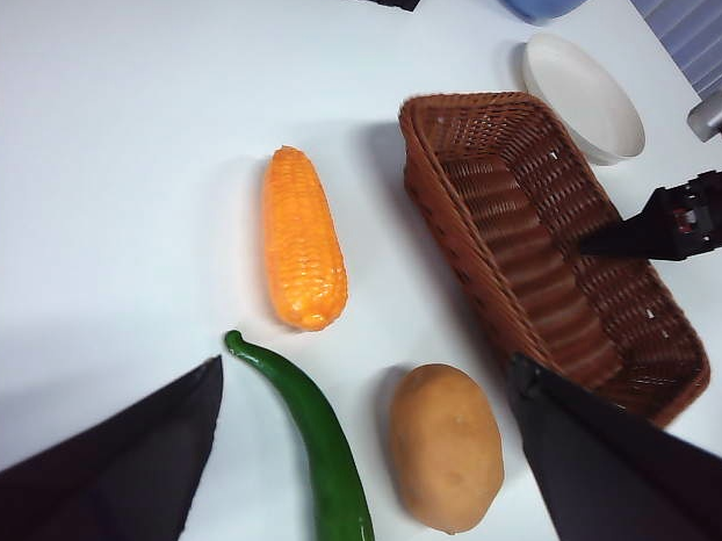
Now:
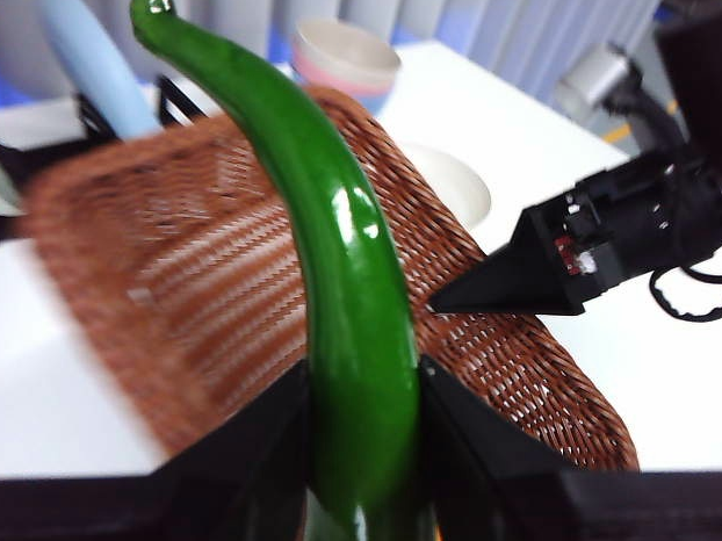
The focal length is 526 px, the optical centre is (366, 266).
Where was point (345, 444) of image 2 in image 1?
moved
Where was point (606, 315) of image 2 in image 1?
[712, 280]
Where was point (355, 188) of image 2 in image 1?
moved
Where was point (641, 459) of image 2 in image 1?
[712, 403]
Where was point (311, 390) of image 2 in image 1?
on the gripper
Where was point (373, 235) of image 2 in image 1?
moved
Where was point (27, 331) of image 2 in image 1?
[244, 65]
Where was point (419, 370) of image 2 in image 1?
on the gripper
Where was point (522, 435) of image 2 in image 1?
on the gripper
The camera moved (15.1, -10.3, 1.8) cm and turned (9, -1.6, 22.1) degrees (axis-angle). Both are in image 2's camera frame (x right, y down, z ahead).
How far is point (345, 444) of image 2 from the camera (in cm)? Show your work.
Same point in image 1: it moved, so can't triangulate
Depth by eye ~ 10.4 cm
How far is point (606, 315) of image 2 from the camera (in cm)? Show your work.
Same point in image 1: (712, 280)
Lens distortion: small
Corrected for the turn = (712, 280) rotated by (-9, 1.6, -22.1) degrees = (727, 225)
Shift in x = 727 - 606 = 121 px
Pixels from centre = 727 - 366 = 361 px
Depth = (focal length * move right - pixels from centre * move ahead) / shift = (526 * 15.1 - 361 * 1.8) / 121 = (7942.6 - 649.8) / 121 = 7292.8 / 121 = 60.3 cm
